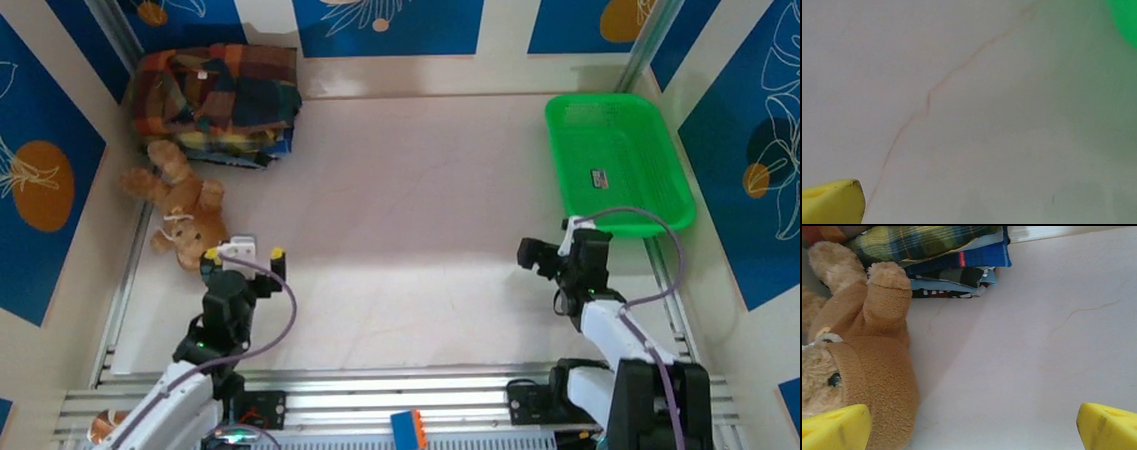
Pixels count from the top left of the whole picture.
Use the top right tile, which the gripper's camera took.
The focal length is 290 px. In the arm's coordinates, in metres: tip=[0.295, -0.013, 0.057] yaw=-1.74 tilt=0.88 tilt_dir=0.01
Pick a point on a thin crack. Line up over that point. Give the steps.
Thin crack: at (957, 70)
Where the gripper would land: (1023, 200)
Error right in the picture ≈ -0.038 m
Error up in the picture ≈ 0.072 m
Picture right, in the arm's axes = (cos(yaw), sin(yaw)) = (cos(-1.74), sin(-1.74)) = (-0.168, -0.986)
Picture up, in the arm's axes = (-sin(yaw), cos(yaw)) = (0.986, -0.168)
Move = error right × picture right + error up × picture up = -0.038 × (-0.168, -0.986) + 0.072 × (0.986, -0.168) = (0.077, 0.025) m
Target = tip + move = (0.295, -0.013) + (0.077, 0.025) = (0.372, 0.012) m
Distance to move = √(0.077² + 0.025²) = 0.081 m
Lined up before the move (within 0.02 m)? 0.081 ≥ 0.02, so no
